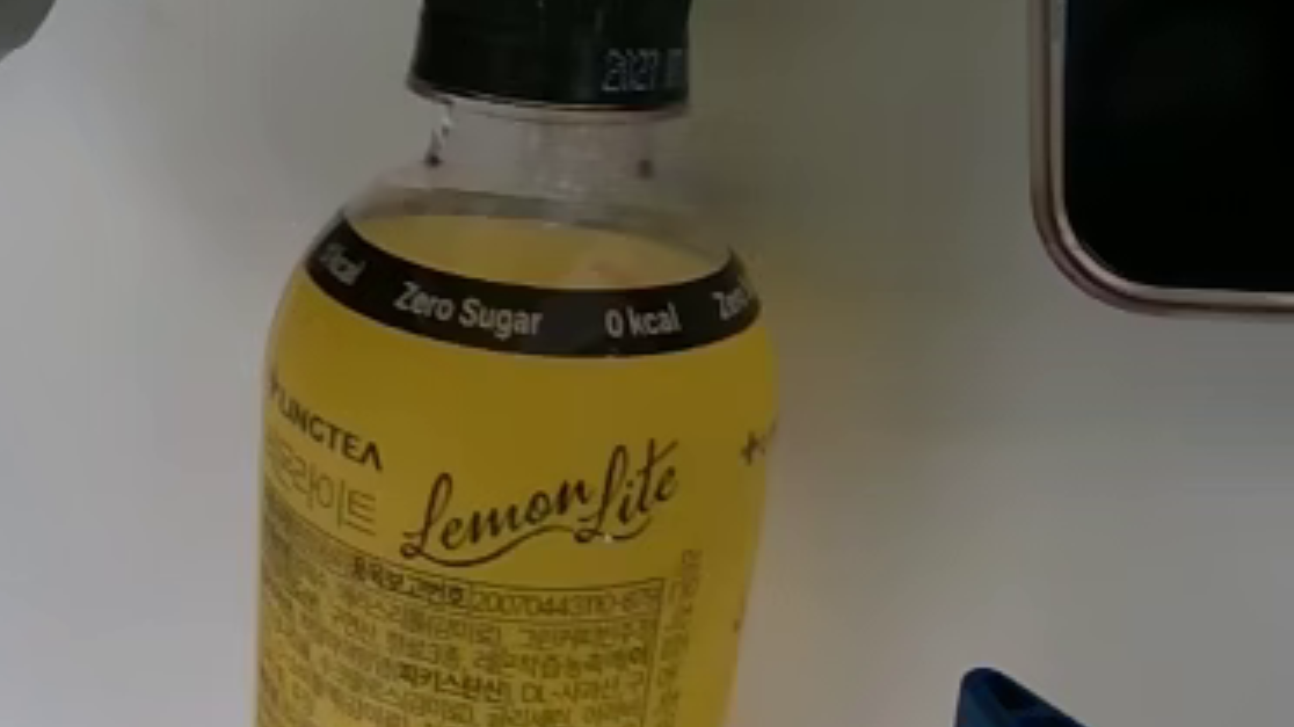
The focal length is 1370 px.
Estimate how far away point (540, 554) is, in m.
0.144
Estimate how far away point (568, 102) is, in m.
0.145
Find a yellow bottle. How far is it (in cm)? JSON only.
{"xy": [513, 460], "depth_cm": 14.2}
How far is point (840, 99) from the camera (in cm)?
17.4
